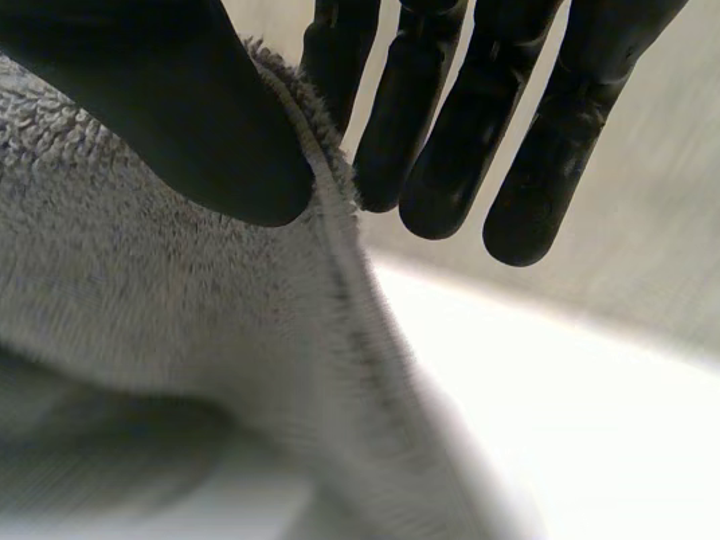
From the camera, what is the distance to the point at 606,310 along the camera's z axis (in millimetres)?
563

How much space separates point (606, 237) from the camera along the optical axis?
22.31 inches

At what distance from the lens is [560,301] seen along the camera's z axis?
1.863 feet

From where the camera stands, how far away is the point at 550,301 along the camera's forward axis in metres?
0.563

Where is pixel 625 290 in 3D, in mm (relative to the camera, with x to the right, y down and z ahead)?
(286, 22, 571)

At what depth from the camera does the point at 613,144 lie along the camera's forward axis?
1.783 feet

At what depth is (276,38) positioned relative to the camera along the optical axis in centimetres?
65.8

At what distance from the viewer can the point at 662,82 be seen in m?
0.513

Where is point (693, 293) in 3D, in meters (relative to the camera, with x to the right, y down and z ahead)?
(0.345, 0.024, 0.546)

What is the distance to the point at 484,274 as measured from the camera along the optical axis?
60.4 cm

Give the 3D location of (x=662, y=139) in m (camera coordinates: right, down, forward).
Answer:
(0.304, -0.131, 0.525)

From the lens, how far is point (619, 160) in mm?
545
